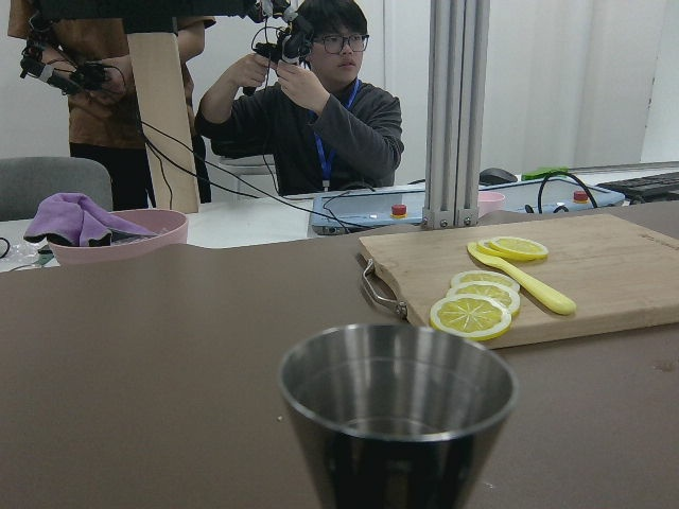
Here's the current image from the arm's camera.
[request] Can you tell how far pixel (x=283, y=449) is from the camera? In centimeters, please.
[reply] 28.0
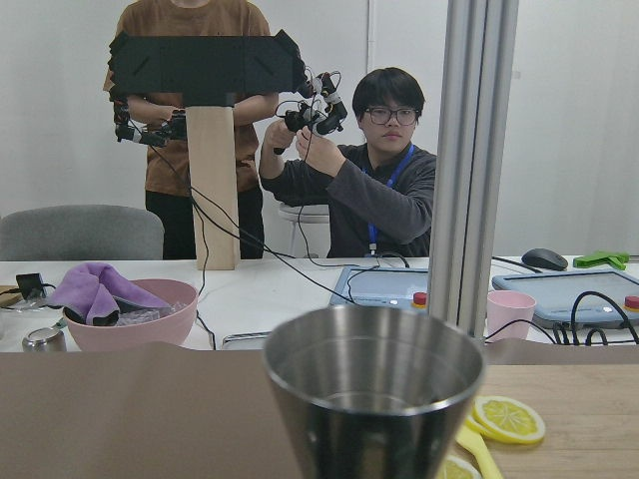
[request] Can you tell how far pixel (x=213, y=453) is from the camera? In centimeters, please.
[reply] 38.9
